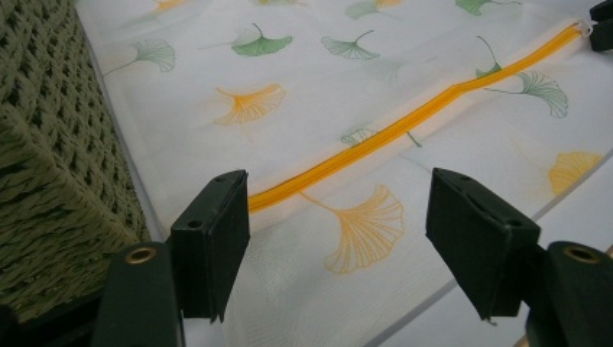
Prompt: Give the depth of the point at (9, 77) relative to the camera.
1: 91 millimetres
2: 63 millimetres
3: 43 millimetres
4: 30 millimetres
Response: 1: 91 millimetres

Prompt: Find the real distance, not the image one, between the point at (581, 258) and the point at (389, 271).
1: 21 millimetres
2: 43 millimetres
3: 88 millimetres
Response: 3: 88 millimetres

Prompt: Estimate the distance from the camera to the point at (367, 55).
1: 268 millimetres
2: 58 millimetres
3: 125 millimetres
Response: 1: 268 millimetres

